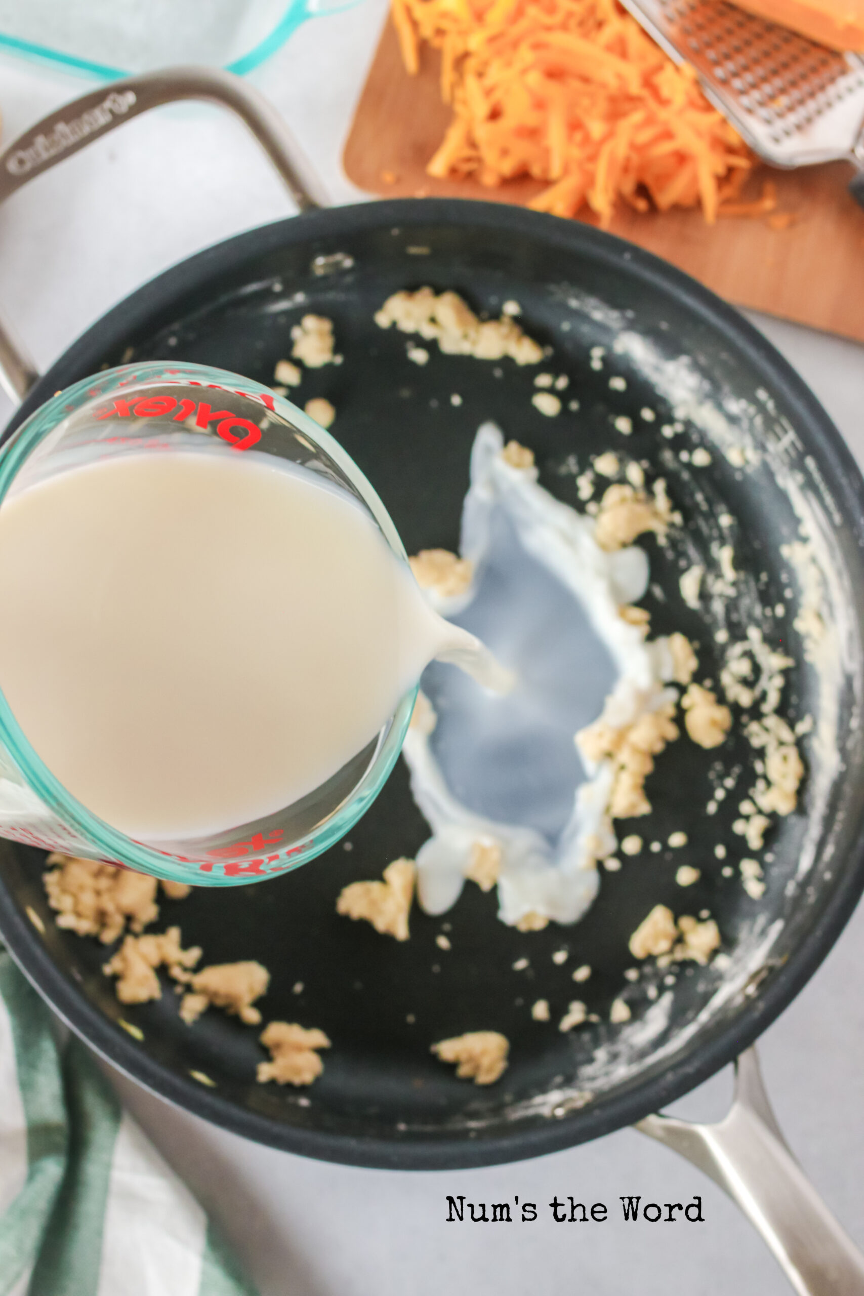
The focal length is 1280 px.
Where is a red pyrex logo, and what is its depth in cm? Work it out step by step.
Position in the image: (189, 408)
Opposite edges: (96, 410), (274, 408)
Span in pixels = sqrt((274 - 96)^2 + (410 - 408)^2) = 178 px
Real span: about 4.5 cm
Depth = focal length * real span / span in pixels = 1280 * 4.5 / 178 = 32.4 cm
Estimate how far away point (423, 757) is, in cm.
40.9
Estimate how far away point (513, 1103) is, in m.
0.394
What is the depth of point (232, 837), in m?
0.315
